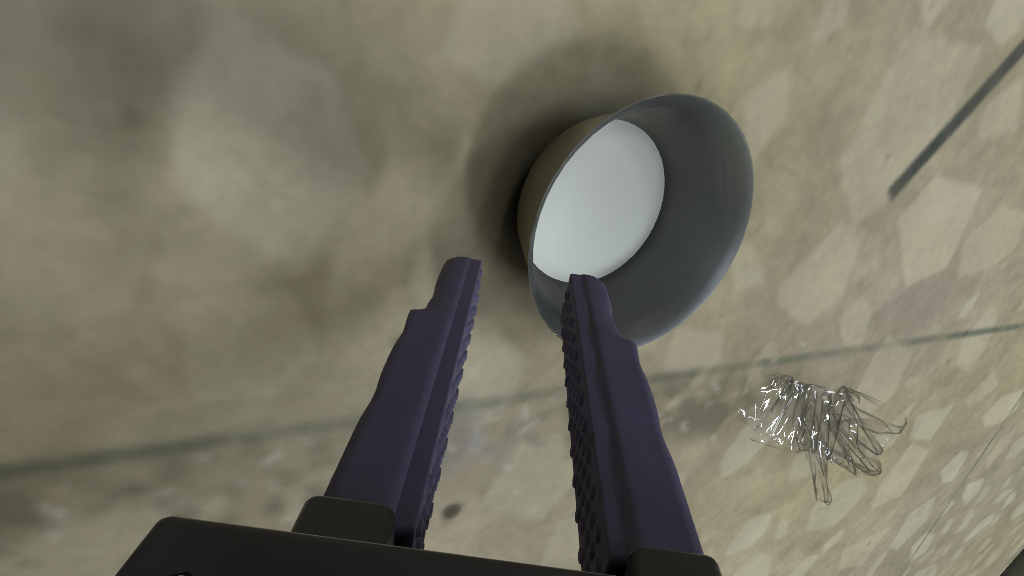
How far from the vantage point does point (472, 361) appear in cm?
25.7

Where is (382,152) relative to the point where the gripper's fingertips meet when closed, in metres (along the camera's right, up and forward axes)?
(-0.050, 0.050, 0.027)

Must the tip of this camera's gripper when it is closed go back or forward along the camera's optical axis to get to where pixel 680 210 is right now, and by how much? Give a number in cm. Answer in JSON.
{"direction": "forward", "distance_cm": 8.9}

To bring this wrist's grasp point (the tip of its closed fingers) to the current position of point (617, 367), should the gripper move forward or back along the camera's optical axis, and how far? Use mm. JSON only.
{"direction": "back", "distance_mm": 50}

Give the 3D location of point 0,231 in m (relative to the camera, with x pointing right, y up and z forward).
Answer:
(-0.151, 0.017, 0.158)

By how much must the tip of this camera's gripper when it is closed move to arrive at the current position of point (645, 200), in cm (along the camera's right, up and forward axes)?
(6.1, 4.3, 9.0)

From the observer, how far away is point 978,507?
32.16 inches

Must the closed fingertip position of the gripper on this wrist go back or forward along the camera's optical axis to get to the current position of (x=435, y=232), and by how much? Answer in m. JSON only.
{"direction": "forward", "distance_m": 0.050}

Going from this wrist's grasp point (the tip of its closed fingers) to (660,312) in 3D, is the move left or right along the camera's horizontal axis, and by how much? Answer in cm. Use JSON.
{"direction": "right", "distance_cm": 6.7}

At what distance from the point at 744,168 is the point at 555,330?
0.10 m

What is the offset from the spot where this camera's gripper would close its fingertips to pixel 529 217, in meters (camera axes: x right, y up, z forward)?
(0.003, 0.028, 0.036)

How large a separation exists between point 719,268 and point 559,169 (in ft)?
0.35

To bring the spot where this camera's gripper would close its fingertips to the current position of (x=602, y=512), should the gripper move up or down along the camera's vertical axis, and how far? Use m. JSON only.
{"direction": "down", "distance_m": 0.034}

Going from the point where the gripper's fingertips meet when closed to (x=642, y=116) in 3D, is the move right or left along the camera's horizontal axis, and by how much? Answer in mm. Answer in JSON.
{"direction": "right", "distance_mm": 51}

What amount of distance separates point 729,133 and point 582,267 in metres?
0.09

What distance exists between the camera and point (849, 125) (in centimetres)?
30.0

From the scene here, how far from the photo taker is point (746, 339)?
0.35 m

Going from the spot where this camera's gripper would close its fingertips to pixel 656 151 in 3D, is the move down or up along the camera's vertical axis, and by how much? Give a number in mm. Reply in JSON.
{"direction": "up", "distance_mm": 64}

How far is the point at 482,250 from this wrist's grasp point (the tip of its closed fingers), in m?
0.07

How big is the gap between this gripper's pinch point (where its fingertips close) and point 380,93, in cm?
8.6
